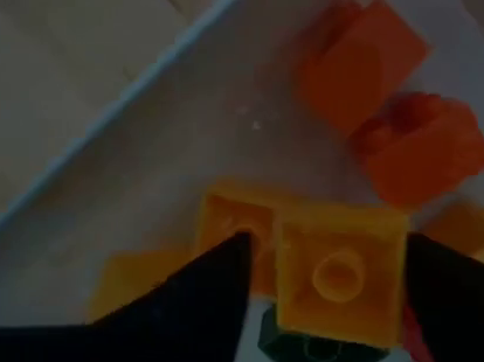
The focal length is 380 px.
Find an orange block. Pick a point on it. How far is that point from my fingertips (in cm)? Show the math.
Where the fingertips would meet: at (332, 246), depth ≈ 10.9 cm
Orange block: at (341, 248), depth ≈ 9.2 cm
Ahead = object depth - fingertip depth = 9.2 - 10.9 = -1.7 cm
Right of the fingertips ≈ 0.1 cm
Down from the fingertips ≈ -0.3 cm
Distance = √(ahead² + right² + down²) = √((-1.7)² + 0.1² + (-0.3)²) = 1.7 cm
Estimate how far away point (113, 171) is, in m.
0.140
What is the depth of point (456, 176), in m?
0.107
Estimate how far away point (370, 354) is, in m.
0.131
